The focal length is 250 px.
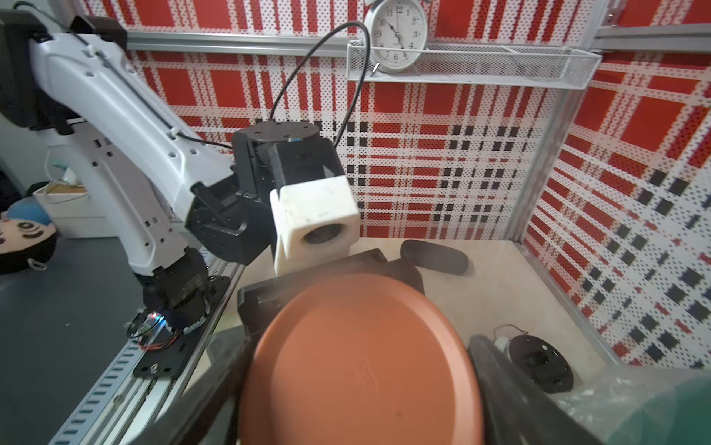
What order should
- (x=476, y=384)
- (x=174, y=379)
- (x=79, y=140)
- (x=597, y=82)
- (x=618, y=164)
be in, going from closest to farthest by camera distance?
(x=476, y=384), (x=79, y=140), (x=174, y=379), (x=618, y=164), (x=597, y=82)

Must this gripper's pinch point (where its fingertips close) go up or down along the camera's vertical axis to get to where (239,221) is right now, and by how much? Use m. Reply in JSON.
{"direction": "up", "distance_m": 0.049}

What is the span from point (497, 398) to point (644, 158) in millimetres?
595

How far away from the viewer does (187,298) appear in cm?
42.1

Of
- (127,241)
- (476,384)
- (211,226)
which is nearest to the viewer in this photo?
(476,384)

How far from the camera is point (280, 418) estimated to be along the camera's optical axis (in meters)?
0.071

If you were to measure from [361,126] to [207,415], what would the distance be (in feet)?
1.955

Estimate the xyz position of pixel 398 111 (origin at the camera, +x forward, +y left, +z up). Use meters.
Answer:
(0.583, -0.095, 0.236)

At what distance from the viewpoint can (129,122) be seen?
0.765ft

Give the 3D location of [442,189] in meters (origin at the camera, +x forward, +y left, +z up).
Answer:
(0.691, -0.235, 0.076)

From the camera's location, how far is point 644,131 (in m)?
0.428

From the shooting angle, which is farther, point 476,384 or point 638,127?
point 638,127

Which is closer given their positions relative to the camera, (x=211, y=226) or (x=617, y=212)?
(x=211, y=226)

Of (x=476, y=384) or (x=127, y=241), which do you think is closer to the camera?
(x=476, y=384)

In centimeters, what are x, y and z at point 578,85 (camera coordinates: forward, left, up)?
(46.6, -41.5, 23.4)

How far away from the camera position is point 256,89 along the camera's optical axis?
0.556 m

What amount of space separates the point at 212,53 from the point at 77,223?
49.3cm

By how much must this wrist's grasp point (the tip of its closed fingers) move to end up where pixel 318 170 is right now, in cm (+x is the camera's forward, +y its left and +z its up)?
(2.4, 2.0, 7.3)

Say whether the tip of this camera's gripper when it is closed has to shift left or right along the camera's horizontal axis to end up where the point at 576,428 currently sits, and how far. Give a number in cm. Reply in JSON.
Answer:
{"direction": "right", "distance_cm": 5.0}

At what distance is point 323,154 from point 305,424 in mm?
100

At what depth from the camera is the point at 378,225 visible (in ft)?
2.472

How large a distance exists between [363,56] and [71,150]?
17.78 inches

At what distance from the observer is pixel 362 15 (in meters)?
0.479

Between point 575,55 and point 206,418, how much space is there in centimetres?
67.1

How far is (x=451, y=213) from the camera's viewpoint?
0.729 meters

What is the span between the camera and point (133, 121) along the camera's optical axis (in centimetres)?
23.3

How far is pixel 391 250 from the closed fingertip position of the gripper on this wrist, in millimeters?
573
